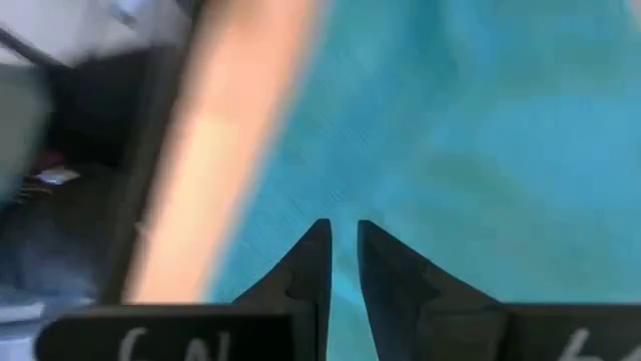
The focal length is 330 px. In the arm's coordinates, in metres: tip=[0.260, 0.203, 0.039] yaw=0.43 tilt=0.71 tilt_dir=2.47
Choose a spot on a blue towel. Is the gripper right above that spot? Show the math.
Blue towel: pixel (459, 139)
Where the gripper would land: (383, 245)
Offset right in the image ~ 0.039 m
Offset up in the image ~ 0.049 m
Image right, in the arm's axes = (cos(yaw), sin(yaw)) = (cos(0.43), sin(0.43)) = (0.909, 0.417)
Image up, in the arm's axes = (-sin(yaw), cos(yaw)) = (-0.417, 0.909)
Move = offset right * image right + offset up * image up = 0.039 * (0.909, 0.417) + 0.049 * (-0.417, 0.909) = (0.015, 0.061) m
Target = tip + move = (0.260, 0.203) + (0.015, 0.061) = (0.275, 0.264) m
Distance to move = sqrt(0.015**2 + 0.061**2) = 0.063 m
Lined up (within 0.02 m)? 0.063 >= 0.02, so no
